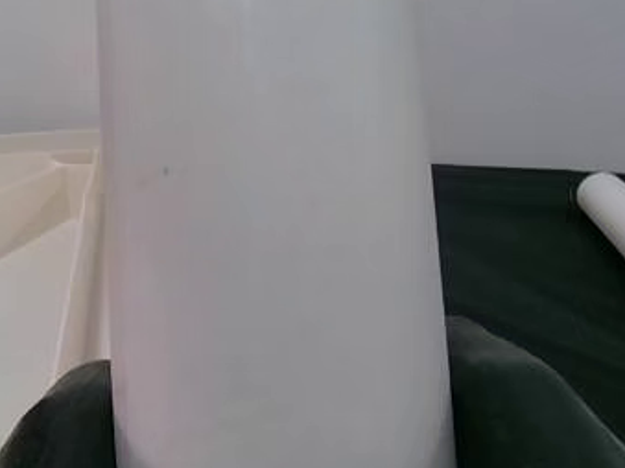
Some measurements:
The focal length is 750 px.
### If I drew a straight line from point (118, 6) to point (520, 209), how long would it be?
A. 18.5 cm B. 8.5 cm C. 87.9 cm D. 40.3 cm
D

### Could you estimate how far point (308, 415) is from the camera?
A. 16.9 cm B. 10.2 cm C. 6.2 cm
C

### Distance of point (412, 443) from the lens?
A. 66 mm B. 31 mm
A

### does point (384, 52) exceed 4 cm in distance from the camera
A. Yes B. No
A

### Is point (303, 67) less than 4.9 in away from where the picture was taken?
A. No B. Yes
B

